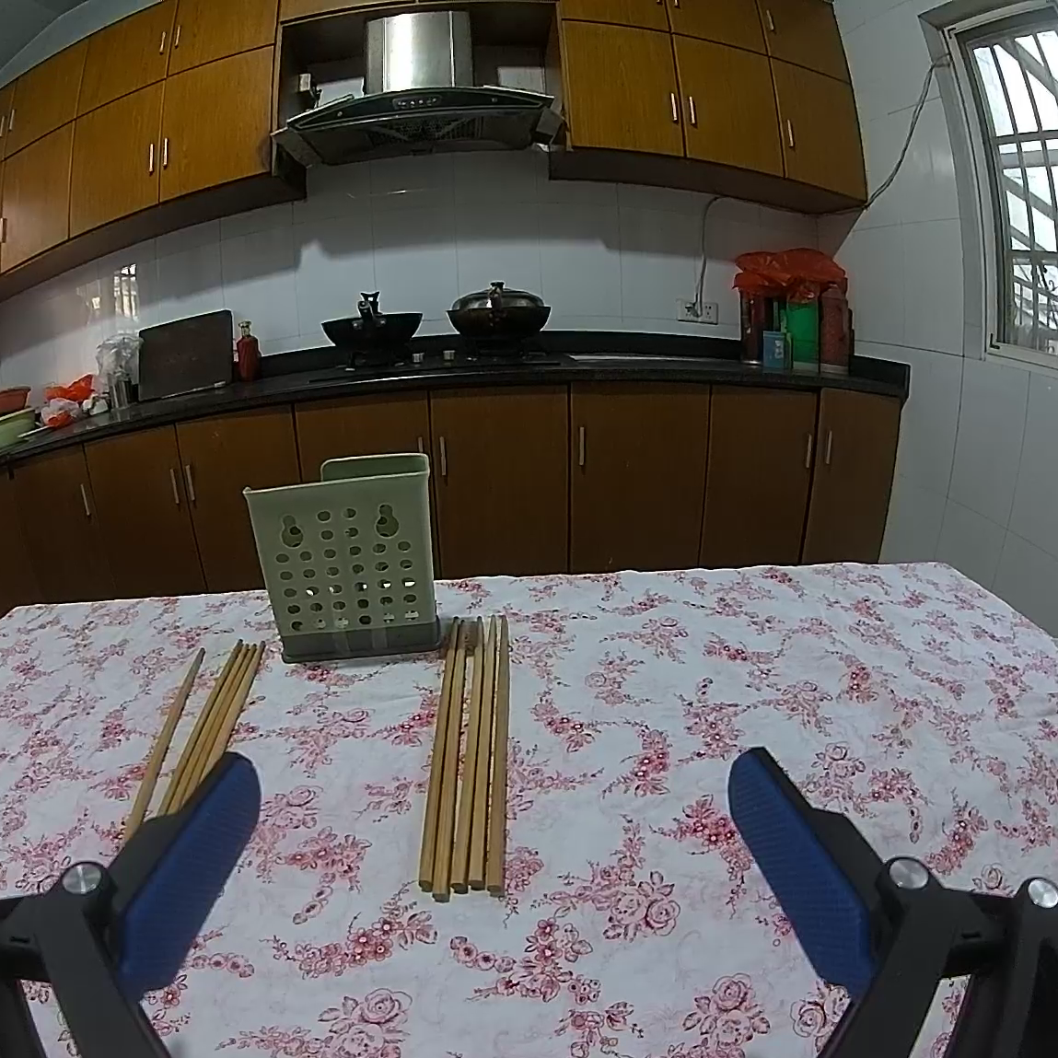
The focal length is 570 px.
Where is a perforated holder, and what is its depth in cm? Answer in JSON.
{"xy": [344, 546], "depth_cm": 38.8}
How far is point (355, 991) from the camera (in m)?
0.19
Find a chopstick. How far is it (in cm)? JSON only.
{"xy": [180, 696], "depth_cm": 37.7}
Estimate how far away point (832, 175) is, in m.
1.27
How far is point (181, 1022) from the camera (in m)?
0.16
